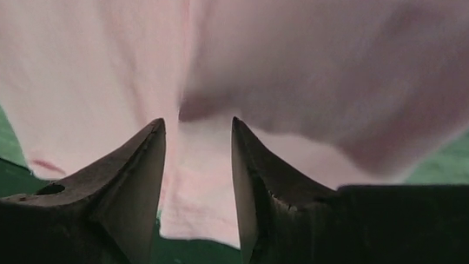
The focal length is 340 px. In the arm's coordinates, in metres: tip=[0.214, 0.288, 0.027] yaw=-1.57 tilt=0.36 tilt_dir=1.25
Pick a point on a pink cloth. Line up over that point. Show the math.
Pink cloth: at (303, 7)
Spot straight below the gripper: (208, 103)
Gap right in the picture ≈ 0.033 m
Gap up in the picture ≈ 0.057 m
Picture right, in the arm's axes = (cos(yaw), sin(yaw)) = (cos(-1.57), sin(-1.57)) = (0.001, -1.000)
Picture up, in the arm's axes = (-sin(yaw), cos(yaw)) = (1.000, 0.001)
Move = gap right × picture right + gap up × picture up = 0.033 × (0.001, -1.000) + 0.057 × (1.000, 0.001) = (0.057, -0.033) m
Goal = tip + move = (0.214, 0.288) + (0.057, -0.033) = (0.271, 0.255) m
Distance to move = √(0.057² + (-0.033)²) = 0.066 m
Lined up already (within 0.02 m)? 0.066 ≥ 0.02, so no
